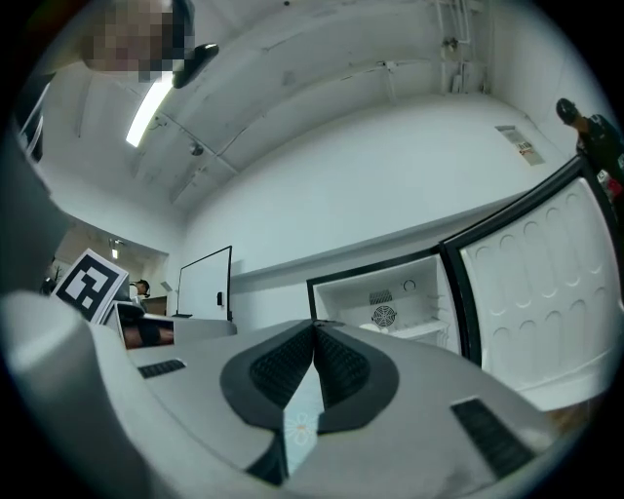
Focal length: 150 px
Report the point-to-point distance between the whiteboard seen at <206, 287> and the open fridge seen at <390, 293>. 149.2 cm
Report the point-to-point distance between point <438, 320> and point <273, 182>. 163.7 cm
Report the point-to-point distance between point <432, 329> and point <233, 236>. 169.3 cm
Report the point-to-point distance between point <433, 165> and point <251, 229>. 161.3 cm
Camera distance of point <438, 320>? 34.6 cm
